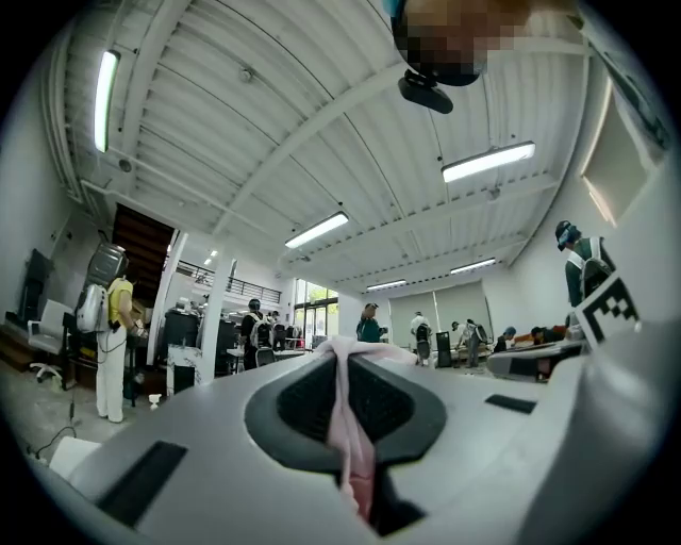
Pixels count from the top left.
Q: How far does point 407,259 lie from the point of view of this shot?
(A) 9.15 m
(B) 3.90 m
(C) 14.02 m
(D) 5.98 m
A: B
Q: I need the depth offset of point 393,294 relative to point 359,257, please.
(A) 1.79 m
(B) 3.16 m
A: A
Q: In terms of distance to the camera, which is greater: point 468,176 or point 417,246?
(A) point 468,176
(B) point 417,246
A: B
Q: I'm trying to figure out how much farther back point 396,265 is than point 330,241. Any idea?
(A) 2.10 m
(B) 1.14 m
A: B
